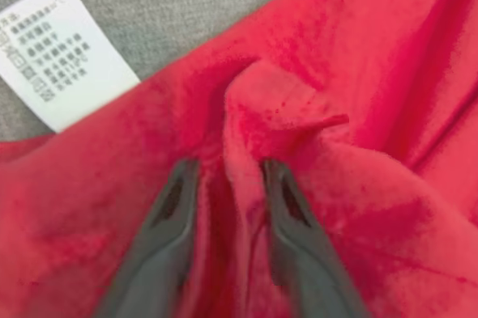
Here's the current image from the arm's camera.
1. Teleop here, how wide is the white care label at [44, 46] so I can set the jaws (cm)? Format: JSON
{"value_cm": 2.7}
